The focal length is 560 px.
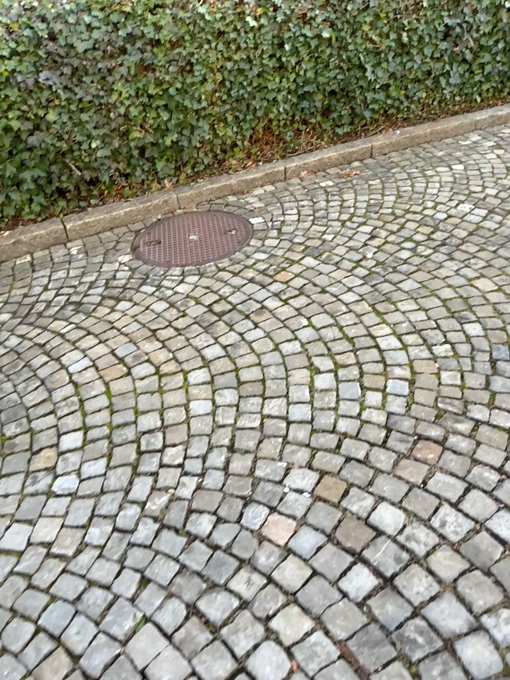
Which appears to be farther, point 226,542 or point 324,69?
point 324,69

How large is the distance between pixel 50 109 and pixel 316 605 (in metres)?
3.14

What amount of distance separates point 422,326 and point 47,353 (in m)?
1.74

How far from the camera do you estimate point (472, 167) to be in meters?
3.94

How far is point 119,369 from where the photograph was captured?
2.47 metres

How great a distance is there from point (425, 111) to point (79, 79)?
276 centimetres

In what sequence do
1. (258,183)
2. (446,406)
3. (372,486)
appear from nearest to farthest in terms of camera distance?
(372,486), (446,406), (258,183)

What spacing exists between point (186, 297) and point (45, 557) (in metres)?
1.48

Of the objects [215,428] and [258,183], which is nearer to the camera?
[215,428]

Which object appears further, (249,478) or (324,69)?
(324,69)

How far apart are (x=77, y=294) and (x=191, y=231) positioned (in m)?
0.87

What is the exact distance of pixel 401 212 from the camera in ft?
11.6

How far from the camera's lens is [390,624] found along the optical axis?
148 centimetres

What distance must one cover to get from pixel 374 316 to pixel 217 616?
155 cm

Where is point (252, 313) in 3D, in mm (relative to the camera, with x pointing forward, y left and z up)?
(2732, 7, 94)

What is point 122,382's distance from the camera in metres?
2.39

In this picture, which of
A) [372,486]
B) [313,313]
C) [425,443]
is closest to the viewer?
[372,486]

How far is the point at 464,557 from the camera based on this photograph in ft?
5.26

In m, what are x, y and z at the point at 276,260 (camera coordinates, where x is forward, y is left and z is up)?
(3.16, -0.13, 0.41)

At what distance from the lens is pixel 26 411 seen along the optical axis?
2342 millimetres

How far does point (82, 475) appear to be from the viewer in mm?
2006

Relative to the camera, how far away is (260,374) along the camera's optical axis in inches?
92.6

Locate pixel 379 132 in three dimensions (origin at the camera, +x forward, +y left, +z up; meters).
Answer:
(4.51, -1.01, 1.60)
